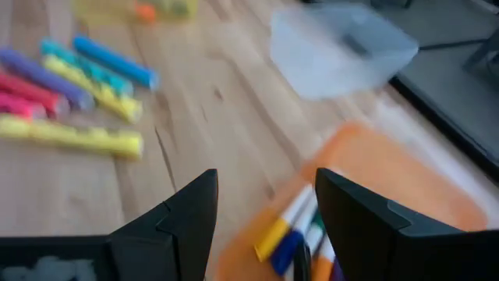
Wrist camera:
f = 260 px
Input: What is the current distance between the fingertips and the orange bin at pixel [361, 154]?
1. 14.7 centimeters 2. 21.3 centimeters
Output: 2
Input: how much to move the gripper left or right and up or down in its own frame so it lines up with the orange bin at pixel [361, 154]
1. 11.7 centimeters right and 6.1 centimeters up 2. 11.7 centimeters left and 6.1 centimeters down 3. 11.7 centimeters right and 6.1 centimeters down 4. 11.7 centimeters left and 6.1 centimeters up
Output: 3
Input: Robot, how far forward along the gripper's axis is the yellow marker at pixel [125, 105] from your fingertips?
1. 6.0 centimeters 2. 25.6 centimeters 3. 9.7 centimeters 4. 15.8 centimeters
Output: 4
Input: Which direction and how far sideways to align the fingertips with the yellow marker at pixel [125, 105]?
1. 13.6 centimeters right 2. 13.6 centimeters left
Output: 2
